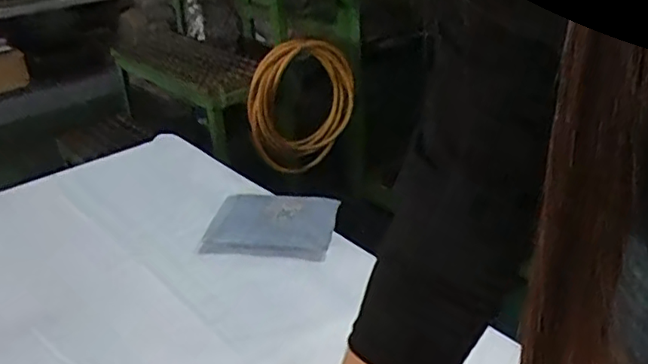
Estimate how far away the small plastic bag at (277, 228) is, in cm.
79.5
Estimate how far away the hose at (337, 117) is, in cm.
176.6
